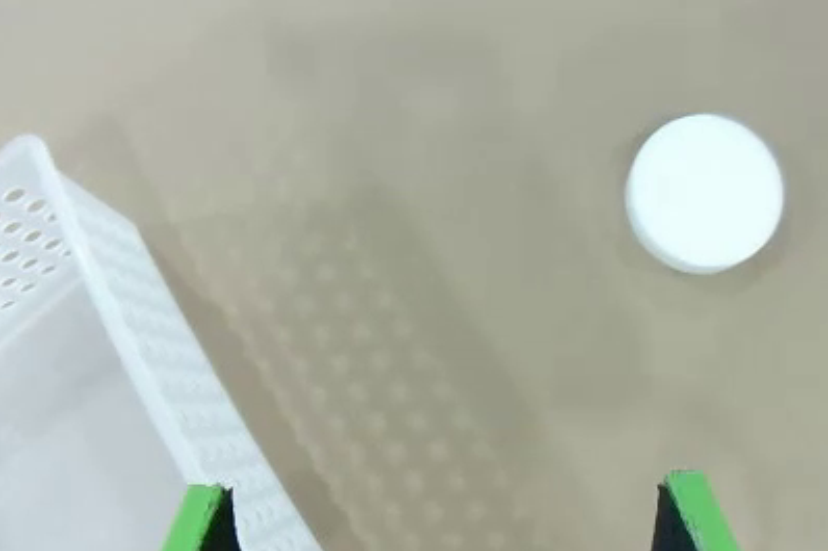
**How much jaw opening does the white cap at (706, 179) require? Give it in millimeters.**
The white cap at (706, 179) is approximately 52 millimeters in width.

